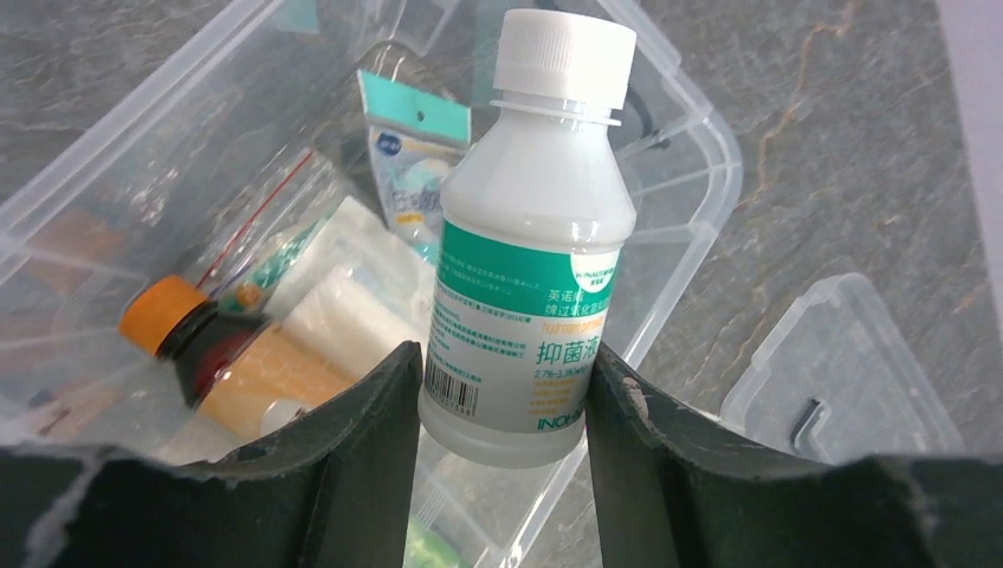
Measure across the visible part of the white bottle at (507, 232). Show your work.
Real span ~ 3.8 cm
Opposite edges: (444, 217), (617, 260)
Span in pixels = sqrt((617 - 444)**2 + (260 - 217)**2) = 178 px
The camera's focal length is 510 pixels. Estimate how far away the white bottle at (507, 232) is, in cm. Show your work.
Distance = focal length * real span / span in pixels = 510 * 3.8 / 178 = 10.9 cm
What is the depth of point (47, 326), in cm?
20.9
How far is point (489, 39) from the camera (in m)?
0.262
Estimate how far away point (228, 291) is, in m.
0.218
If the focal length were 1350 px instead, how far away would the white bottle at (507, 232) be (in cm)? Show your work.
Distance = focal length * real span / span in pixels = 1350 * 3.8 / 178 = 28.8 cm
